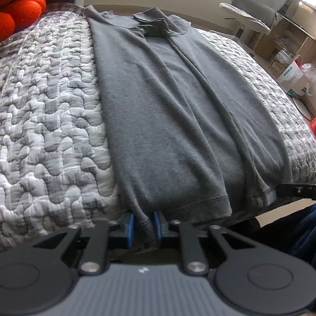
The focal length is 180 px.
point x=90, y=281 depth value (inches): 1.9
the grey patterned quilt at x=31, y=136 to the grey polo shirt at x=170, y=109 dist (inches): 6.3
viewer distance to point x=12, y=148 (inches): 5.8
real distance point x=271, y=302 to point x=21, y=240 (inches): 7.3
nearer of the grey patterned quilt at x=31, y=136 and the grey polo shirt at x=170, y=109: grey patterned quilt
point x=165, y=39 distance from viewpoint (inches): 13.1
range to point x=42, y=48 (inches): 9.6
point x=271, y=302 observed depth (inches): 1.4
